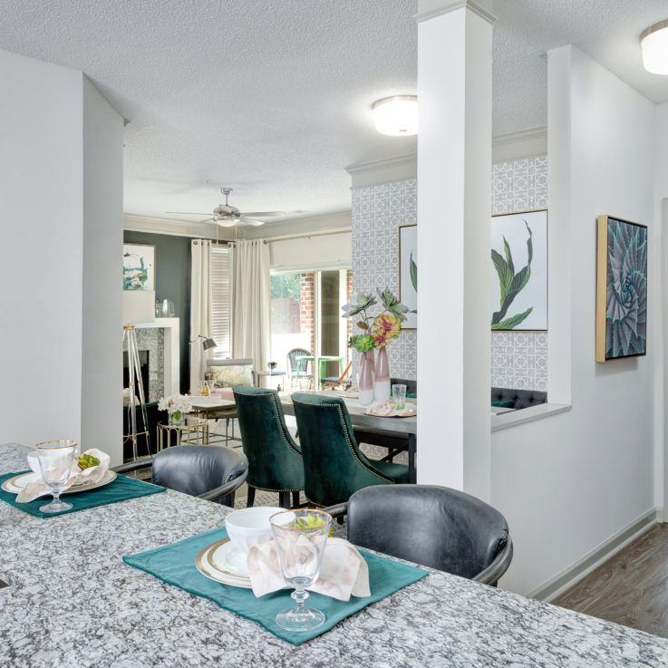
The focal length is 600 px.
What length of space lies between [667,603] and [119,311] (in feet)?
10.7

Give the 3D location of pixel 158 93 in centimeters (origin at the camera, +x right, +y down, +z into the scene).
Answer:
(-103, -140, 354)

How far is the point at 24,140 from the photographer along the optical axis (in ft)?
9.92

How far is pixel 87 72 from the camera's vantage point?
3.23 meters

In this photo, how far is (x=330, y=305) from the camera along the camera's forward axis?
26.5 ft

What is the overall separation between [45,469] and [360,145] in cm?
388

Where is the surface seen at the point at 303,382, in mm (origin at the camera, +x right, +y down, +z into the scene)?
(-425, 675, 8344)

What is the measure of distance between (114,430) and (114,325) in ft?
2.06

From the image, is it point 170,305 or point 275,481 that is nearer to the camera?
point 275,481

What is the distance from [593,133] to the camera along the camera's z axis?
123 inches

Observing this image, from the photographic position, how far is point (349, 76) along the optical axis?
10.8ft

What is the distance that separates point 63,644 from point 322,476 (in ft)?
7.62

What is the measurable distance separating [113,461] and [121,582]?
2.79 meters

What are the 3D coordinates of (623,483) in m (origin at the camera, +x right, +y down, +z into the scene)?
(1.66, 0.86, 3.47)

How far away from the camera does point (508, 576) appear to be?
246cm

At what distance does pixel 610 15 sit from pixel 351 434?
7.21 ft

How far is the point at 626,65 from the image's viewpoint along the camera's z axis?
320 centimetres

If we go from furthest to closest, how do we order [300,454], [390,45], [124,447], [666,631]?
[124,447]
[300,454]
[390,45]
[666,631]

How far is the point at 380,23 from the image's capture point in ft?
8.81

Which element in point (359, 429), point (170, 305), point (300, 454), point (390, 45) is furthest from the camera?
point (170, 305)

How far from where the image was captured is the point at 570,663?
74cm

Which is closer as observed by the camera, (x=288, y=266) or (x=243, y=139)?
(x=243, y=139)
